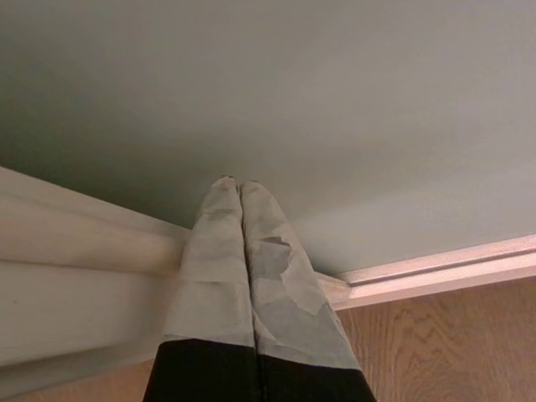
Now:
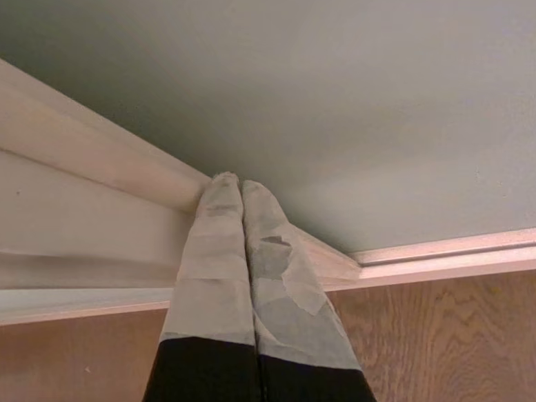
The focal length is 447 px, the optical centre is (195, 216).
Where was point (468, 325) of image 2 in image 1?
[427, 342]
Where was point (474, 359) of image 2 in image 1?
[436, 375]
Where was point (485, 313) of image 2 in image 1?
[442, 329]
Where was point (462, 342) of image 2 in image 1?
[423, 359]
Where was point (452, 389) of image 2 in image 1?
out of view
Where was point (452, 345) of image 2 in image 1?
[413, 363]
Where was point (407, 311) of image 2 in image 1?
[369, 332]
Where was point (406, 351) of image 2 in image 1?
[371, 372]
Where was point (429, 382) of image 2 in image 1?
[394, 401]
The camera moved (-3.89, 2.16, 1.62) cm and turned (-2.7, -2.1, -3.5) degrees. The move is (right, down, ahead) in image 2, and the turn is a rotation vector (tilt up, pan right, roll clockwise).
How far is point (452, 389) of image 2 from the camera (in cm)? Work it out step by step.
In image 1: out of view, so can't triangulate
Estimated depth ≈ 66.4 cm
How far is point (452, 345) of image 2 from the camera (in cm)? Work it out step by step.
In image 1: (413, 363)
Lens distortion: small
Corrected for the turn = (413, 363) rotated by (2.7, 2.1, 3.5) degrees = (421, 356)
Shift in x = 421 − 452 = -31 px
Pixels from centre = 421 − 195 = 226 px
Depth = (focal length × move right − pixels from centre × move ahead) / shift = (447 × (-3.89) − 226 × 1.62) / (-31) = (-1738.83 − 366.12) / (-31) = -2104.95 / (-31) = 67.9 cm
